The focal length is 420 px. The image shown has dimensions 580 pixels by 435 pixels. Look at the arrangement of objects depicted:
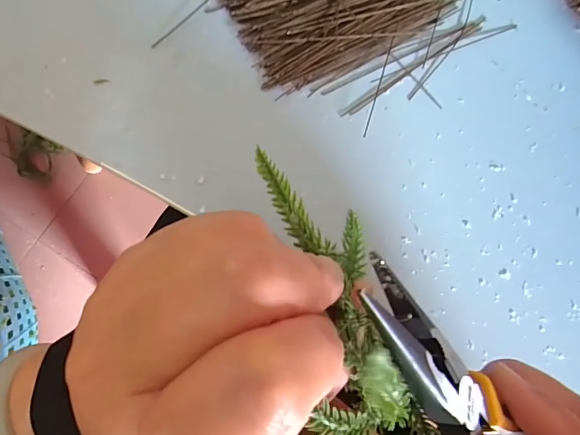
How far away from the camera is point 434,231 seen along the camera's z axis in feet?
0.788

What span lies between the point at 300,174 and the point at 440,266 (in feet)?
0.312

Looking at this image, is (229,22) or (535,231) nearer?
(229,22)

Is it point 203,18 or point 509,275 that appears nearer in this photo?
point 203,18

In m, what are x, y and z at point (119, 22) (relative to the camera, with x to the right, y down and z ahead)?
(-0.084, -0.096, 0.210)

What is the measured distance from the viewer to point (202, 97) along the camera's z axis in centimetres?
21.4

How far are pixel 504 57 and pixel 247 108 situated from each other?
15.6 centimetres

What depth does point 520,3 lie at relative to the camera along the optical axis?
259 millimetres

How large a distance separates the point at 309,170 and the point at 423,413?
13.6 cm

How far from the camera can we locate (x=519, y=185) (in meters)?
0.253

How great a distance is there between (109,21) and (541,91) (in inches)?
9.53

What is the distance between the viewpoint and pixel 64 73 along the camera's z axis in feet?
0.659

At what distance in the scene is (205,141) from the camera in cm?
21.4

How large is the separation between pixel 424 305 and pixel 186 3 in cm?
20.3

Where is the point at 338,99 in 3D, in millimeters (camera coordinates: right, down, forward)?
(25, -63, 234)

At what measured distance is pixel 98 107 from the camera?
0.670 feet

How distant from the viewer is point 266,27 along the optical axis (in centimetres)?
22.0

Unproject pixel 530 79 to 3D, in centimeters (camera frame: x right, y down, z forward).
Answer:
(14.0, -8.0, 25.9)

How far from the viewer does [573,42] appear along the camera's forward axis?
0.882 feet

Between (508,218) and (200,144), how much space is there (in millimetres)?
179

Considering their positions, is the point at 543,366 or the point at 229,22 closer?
the point at 229,22
